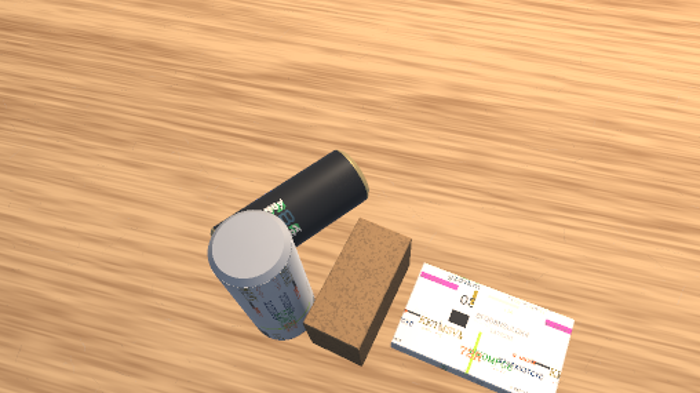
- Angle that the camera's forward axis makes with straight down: 30 degrees
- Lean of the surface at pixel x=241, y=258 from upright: 90 degrees
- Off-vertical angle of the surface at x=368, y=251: 90 degrees
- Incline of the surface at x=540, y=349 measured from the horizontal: 0 degrees
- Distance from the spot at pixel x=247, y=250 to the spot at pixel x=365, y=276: 10 centimetres
